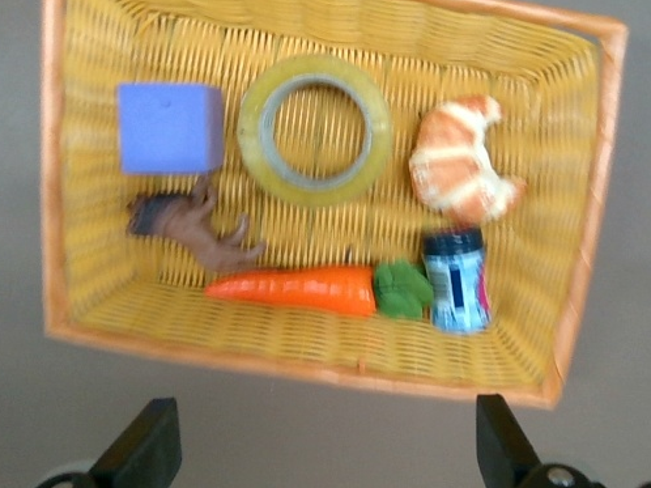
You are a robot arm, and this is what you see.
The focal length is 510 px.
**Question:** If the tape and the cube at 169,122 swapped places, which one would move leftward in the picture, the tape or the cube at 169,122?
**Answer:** the tape

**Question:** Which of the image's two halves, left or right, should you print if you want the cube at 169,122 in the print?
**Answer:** left

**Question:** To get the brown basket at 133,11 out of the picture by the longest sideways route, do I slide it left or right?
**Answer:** right

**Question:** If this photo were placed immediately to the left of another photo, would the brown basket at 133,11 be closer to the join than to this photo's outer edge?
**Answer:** no

